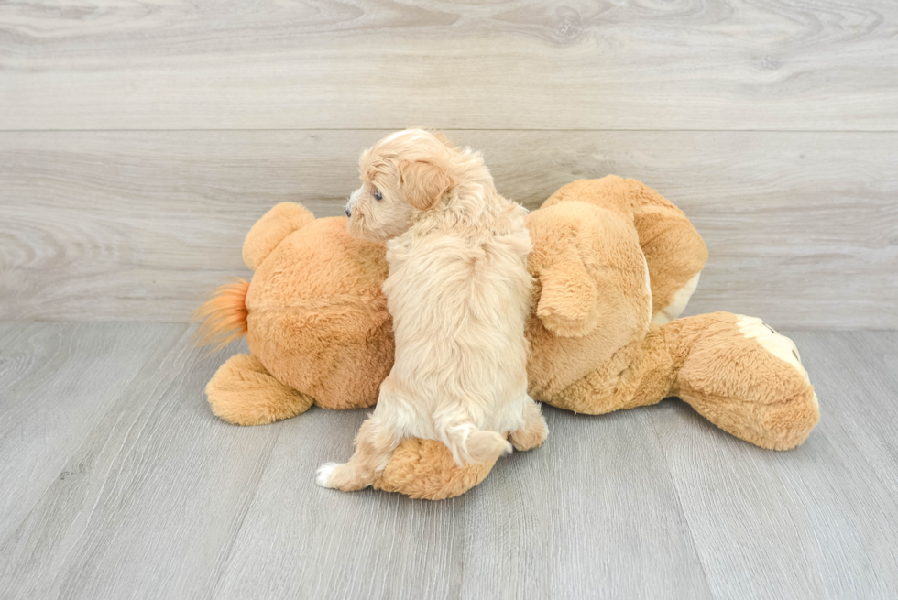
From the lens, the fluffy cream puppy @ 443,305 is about 23 in away.
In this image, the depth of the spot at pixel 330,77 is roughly 29 in.
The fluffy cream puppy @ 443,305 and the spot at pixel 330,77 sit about 11 in from each other.
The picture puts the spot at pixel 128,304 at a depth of 35 in.
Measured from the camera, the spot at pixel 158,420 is 29 in away.
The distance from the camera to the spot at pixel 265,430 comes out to 28 in.
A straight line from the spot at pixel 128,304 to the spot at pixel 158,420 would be 8 in long.
